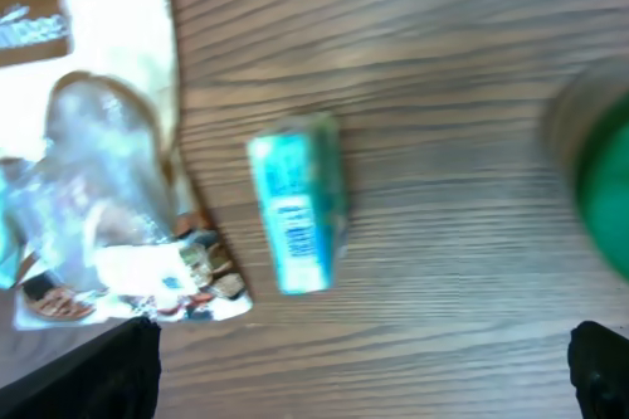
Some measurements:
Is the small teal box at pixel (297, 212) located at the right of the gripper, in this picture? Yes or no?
No.
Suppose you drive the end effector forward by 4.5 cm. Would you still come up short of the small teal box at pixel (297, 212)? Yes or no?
Yes.
